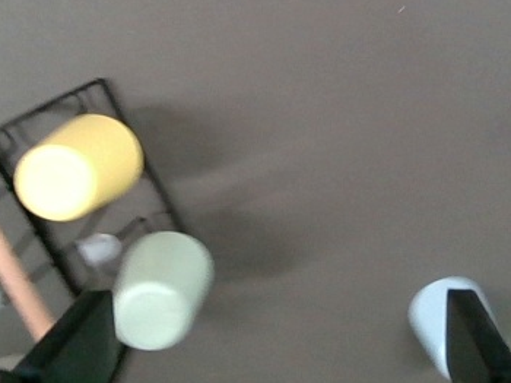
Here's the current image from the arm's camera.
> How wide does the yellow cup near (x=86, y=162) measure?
I'd say 0.066m.
